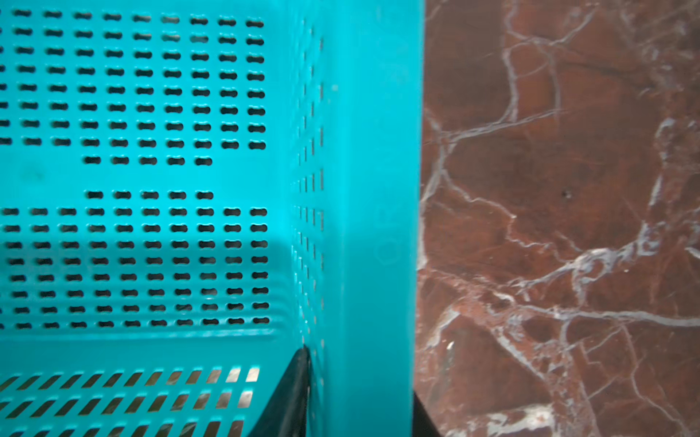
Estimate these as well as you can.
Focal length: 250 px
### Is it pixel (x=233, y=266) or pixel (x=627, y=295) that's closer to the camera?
Pixel (x=233, y=266)

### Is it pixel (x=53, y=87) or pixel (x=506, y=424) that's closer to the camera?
Pixel (x=53, y=87)

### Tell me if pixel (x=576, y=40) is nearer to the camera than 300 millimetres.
Yes

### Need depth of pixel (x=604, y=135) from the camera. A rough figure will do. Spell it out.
One hundred sixty-four millimetres

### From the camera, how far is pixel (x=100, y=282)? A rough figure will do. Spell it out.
One hundred forty-two millimetres

